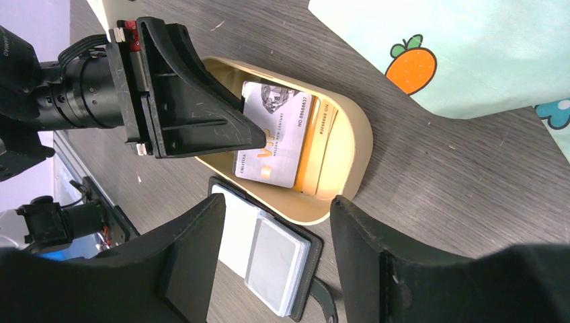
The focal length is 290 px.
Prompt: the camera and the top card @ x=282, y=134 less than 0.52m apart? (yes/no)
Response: Yes.

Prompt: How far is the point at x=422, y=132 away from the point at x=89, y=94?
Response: Somewhere around 0.244m.

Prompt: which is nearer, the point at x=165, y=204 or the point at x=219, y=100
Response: The point at x=219, y=100 is in front.

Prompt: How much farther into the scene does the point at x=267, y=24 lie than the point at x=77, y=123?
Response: By about 0.035m.

